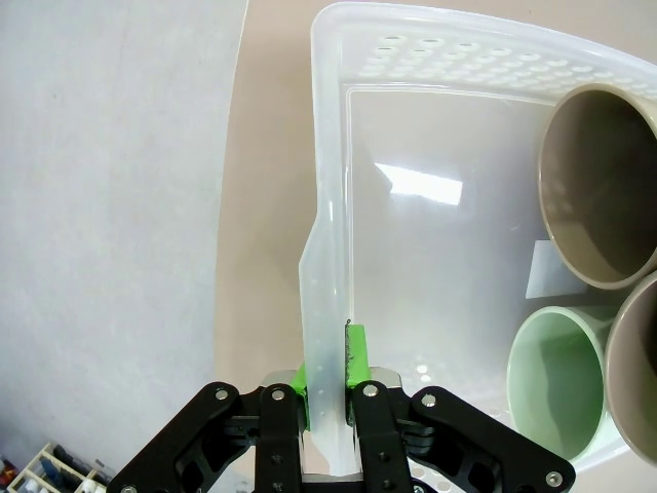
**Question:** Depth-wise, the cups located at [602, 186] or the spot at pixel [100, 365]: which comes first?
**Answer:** The cups located at [602, 186] sits closer.

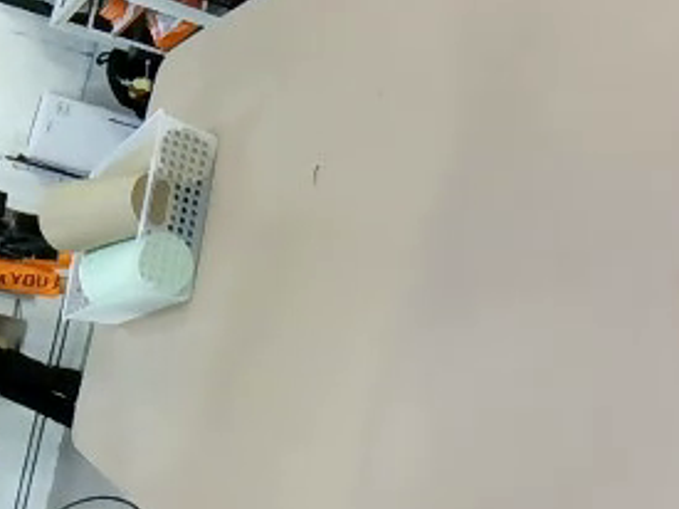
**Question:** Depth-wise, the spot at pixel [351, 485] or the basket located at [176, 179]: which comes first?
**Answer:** The spot at pixel [351, 485] sits closer.

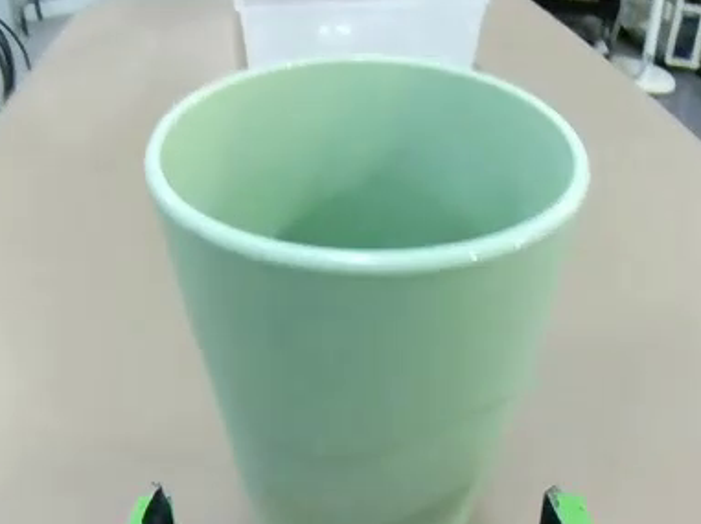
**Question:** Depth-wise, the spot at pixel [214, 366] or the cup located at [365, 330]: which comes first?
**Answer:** The cup located at [365, 330] sits closer.

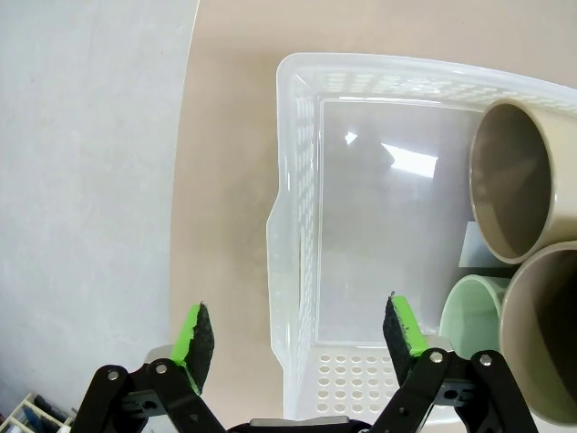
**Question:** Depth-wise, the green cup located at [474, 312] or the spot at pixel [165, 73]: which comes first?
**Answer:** The green cup located at [474, 312] sits closer.

